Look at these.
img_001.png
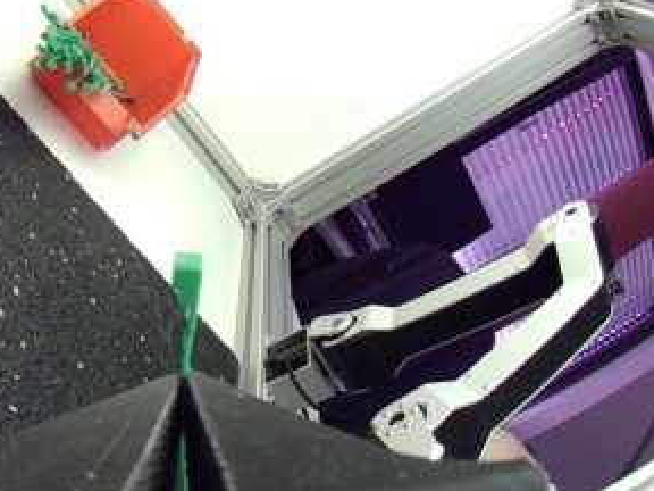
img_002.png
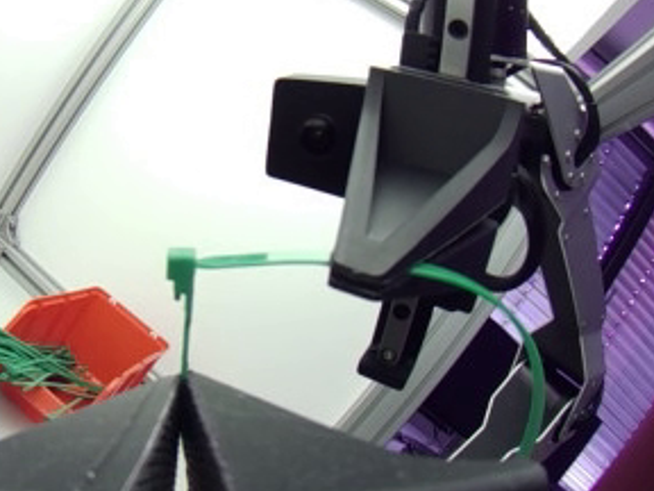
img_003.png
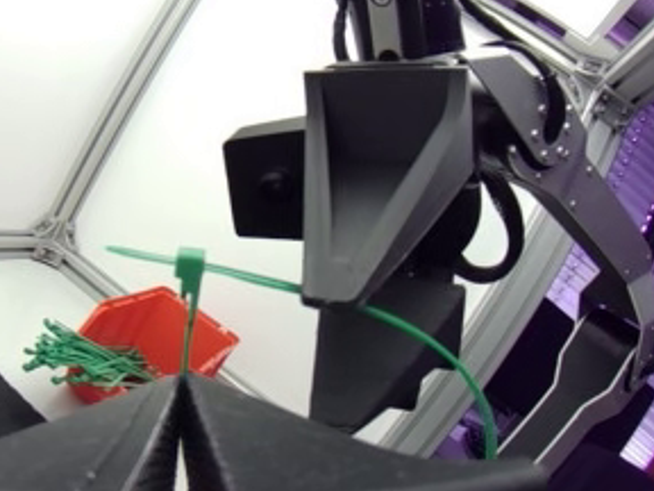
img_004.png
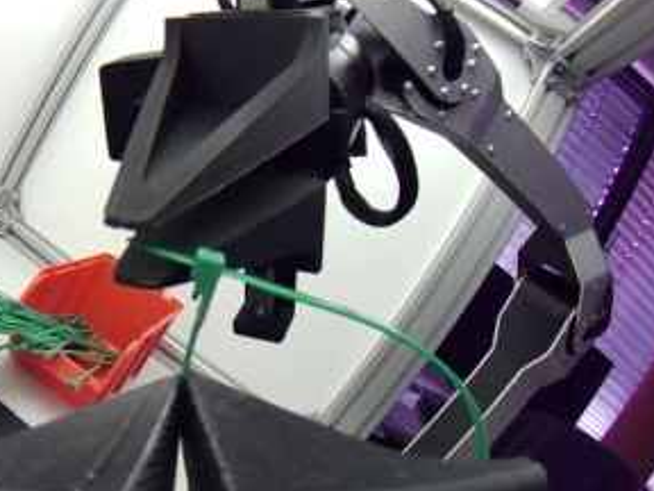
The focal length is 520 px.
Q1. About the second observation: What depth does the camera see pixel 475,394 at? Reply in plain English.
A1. 1798 mm.

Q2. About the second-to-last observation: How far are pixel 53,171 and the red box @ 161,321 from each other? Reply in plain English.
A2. I get 349 mm.

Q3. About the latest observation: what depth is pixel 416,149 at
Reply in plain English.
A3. 784 mm, roughly.

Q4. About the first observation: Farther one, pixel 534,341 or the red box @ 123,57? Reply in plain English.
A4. Looks like the red box @ 123,57.

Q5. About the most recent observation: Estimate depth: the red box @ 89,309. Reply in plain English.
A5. It's roughly 699 mm from the lens.

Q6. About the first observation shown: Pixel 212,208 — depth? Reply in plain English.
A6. The camera is 752 mm from pixel 212,208.

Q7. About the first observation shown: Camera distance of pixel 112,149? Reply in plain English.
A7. Depth: 556 mm.

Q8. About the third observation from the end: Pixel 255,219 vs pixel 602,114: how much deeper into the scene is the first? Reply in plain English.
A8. Around 166 mm, I think.

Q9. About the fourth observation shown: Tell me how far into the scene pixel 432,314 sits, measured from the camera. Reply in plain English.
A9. It's roughly 772 mm from the lens.

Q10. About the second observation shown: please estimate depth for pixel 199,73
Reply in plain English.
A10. Depth: 806 mm.

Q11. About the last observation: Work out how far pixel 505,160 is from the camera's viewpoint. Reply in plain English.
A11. Pixel 505,160 sits about 321 mm away.

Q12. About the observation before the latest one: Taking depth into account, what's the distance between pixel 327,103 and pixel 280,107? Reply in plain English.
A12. Best guess: 700 mm.

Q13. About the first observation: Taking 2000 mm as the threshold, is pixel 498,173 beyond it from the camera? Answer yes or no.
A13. Yes

